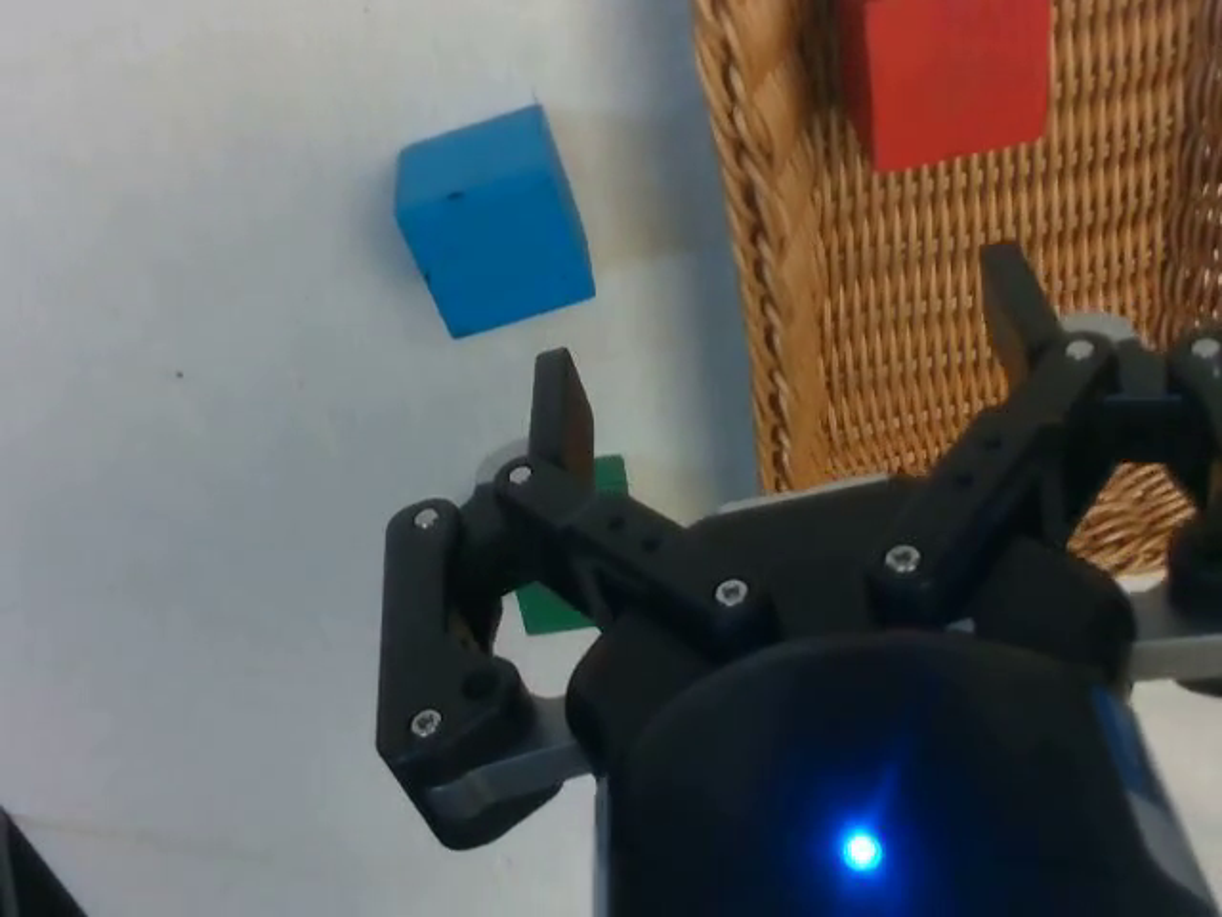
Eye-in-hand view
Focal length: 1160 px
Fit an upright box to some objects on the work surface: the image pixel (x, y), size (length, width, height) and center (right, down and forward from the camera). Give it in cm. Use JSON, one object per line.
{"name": "blue cube", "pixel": [489, 218], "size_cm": [5.2, 4.9, 5.0], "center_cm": [-3.6, -8.0, 38.2]}

